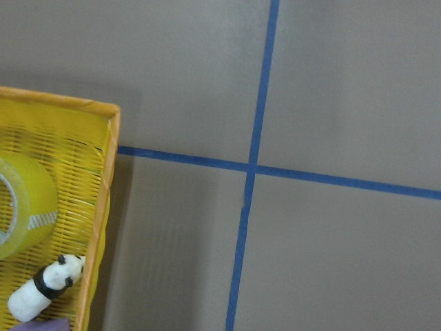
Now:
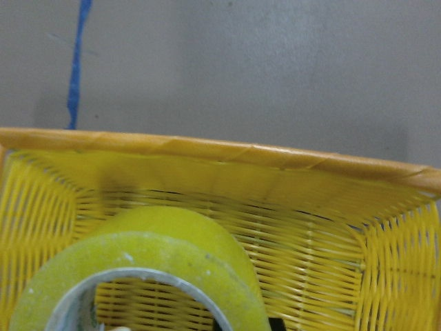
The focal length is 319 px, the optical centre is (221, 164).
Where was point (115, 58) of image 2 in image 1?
out of view
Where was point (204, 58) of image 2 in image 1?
[22, 43]
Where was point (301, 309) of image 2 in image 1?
[66, 200]
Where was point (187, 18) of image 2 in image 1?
[13, 17]
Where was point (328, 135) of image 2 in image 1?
[95, 94]
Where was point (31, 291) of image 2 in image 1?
out of view
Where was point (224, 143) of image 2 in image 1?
out of view
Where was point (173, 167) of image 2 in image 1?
out of view
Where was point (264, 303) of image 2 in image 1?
[45, 196]
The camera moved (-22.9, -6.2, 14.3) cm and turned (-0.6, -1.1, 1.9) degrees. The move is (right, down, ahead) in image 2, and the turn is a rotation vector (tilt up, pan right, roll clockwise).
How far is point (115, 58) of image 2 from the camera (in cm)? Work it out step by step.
In image 1: out of view, so can't triangulate
Depth by eye ≈ 25.7 cm
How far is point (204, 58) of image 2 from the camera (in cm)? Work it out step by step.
In image 1: (22, 43)
Lens distortion: small
Without the rotation = (22, 43) rotated by (0.6, 1.1, -1.9) degrees = (26, 47)
Parallax in x = 26 − 204 = -178 px
Pixels from centre = 26 − 221 = -195 px
Depth = (focal length × move right − pixels from centre × move ahead) ÷ parallax = (319 × (-22.9) − (-195) × 14.3) ÷ (-178) = (-7305.1 − (-2788.5)) ÷ (-178) = -4516.6 ÷ (-178) = 25.4 cm
